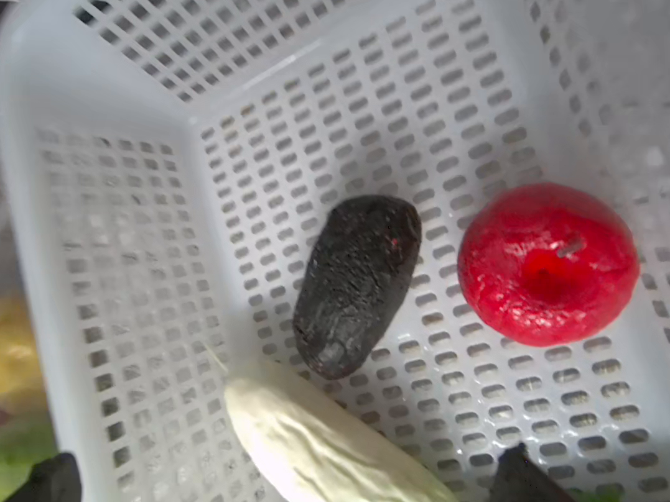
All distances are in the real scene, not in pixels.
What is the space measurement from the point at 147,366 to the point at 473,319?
16.3cm

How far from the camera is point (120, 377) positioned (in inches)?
7.39

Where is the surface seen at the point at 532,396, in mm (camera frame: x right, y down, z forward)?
(91, 64, 209)

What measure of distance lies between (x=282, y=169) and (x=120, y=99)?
0.098 m

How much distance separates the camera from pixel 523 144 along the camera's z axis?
0.208 m

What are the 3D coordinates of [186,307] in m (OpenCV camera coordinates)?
(-0.085, 0.030, 0.231)

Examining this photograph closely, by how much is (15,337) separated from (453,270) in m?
0.283

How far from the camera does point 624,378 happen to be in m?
0.199

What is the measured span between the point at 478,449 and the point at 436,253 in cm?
9.2

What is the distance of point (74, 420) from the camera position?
0.168 meters

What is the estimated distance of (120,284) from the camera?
0.200 meters

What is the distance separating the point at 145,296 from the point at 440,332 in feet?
0.507

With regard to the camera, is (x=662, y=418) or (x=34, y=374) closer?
(x=662, y=418)

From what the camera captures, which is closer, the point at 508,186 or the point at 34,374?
the point at 508,186

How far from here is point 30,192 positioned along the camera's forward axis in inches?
6.94

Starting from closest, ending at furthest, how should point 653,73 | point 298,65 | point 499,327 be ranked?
1. point 653,73
2. point 499,327
3. point 298,65

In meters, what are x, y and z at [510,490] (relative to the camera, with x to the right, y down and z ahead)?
(0.037, 0.048, 0.096)

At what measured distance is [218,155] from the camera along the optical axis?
0.257m

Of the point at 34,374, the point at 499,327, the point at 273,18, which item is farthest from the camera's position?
the point at 34,374

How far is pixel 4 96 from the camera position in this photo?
0.588 ft

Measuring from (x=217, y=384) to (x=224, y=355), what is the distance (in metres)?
0.016

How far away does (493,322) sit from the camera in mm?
173

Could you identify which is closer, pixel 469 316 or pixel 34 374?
pixel 469 316
